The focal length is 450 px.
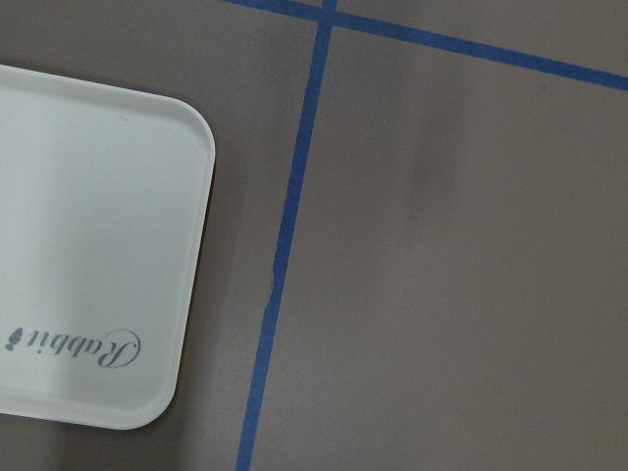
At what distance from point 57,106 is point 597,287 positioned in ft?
1.327

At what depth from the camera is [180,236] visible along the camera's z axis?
0.310m

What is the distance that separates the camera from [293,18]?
31.2 cm

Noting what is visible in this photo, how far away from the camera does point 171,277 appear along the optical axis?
0.311 metres

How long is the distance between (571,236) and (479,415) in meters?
0.149

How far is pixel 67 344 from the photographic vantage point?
308mm

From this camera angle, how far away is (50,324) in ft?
1.007

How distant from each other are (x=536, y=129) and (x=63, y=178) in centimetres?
33.2

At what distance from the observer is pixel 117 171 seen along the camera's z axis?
0.305 meters

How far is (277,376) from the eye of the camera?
12.77 inches

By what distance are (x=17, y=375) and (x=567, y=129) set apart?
0.425 metres

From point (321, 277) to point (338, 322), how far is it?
0.035 meters

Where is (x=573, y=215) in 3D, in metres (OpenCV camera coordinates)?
(0.192, -0.014, 0.334)

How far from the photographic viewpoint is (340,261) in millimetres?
323

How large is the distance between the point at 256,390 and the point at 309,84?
219 mm

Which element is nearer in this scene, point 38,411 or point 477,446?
point 38,411

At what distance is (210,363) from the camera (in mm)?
319

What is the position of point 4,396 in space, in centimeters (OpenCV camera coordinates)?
(-21.1, 11.1, 30.7)

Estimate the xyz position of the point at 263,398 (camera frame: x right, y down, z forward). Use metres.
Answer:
(-0.036, 0.118, 0.324)

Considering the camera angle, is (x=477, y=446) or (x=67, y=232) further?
(x=477, y=446)

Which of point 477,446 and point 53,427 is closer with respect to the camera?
point 53,427
